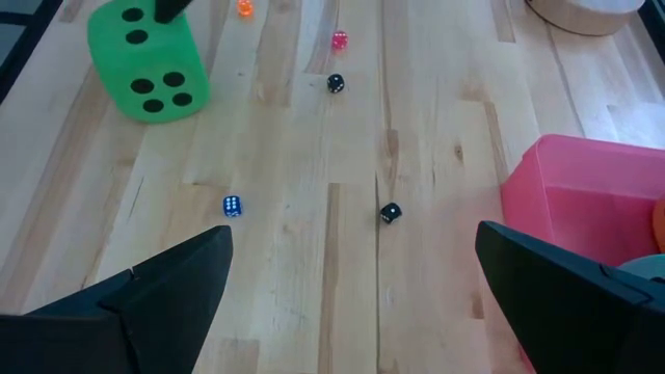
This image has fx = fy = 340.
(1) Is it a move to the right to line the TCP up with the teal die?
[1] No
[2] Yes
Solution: [1] No
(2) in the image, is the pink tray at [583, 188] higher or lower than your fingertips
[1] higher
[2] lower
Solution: [1] higher
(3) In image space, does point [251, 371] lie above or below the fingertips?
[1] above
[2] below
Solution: [2] below
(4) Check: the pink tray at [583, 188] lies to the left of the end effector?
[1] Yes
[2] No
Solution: [2] No
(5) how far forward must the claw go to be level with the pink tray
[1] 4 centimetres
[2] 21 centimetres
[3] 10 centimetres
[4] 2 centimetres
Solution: [2] 21 centimetres
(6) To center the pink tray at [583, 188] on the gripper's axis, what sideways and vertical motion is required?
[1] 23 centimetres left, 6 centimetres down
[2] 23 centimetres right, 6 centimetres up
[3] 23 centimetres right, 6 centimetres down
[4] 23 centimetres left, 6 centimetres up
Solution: [3] 23 centimetres right, 6 centimetres down
